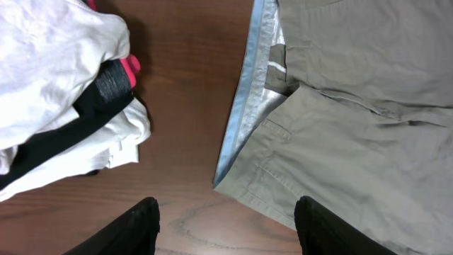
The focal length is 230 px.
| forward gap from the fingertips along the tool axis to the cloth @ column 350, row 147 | 10.2 inches. |
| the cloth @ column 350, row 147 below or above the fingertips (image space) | Above. |
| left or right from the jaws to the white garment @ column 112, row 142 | Left. |
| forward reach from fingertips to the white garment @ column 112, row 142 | 7.3 inches. |
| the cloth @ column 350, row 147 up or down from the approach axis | Down. |
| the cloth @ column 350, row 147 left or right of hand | Right. |
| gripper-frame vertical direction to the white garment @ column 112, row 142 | Down. |
